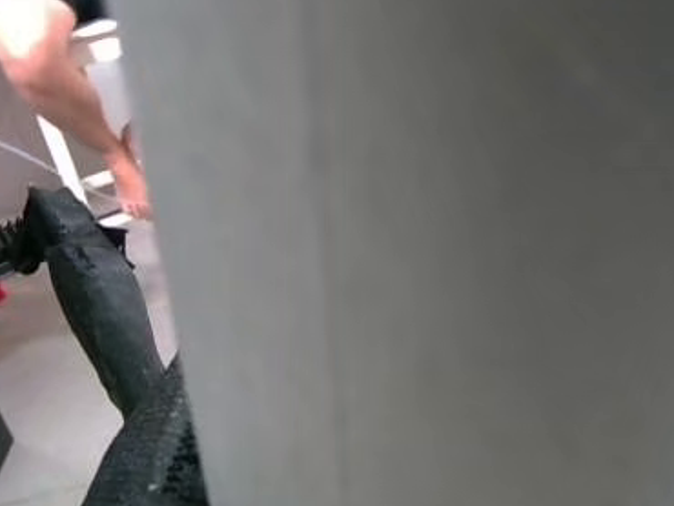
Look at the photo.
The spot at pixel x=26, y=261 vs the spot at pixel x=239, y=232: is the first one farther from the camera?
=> yes
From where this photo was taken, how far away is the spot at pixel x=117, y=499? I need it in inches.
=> approximately 2.7 inches
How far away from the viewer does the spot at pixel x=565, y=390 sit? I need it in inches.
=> approximately 2.1 inches
